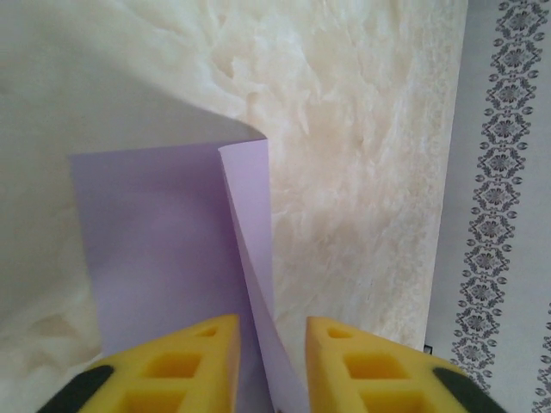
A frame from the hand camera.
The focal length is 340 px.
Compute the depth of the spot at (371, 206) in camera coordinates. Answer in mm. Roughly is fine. 307 mm
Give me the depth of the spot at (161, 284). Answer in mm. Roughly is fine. 133 mm
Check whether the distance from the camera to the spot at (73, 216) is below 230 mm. yes
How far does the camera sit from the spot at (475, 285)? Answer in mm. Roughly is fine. 622 mm
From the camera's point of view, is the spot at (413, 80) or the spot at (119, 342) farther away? the spot at (413, 80)
